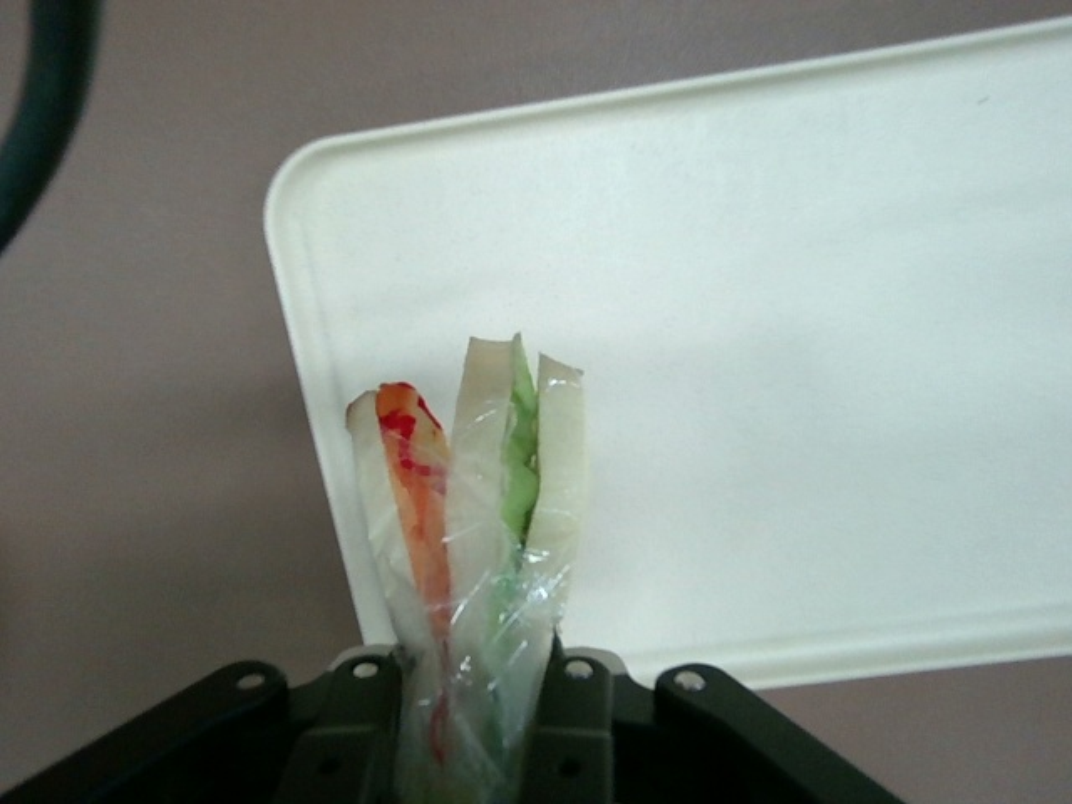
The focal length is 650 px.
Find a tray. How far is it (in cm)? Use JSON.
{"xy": [798, 268], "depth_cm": 27.6}
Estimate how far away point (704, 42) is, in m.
0.257
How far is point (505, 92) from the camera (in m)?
0.264
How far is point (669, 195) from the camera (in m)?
0.271
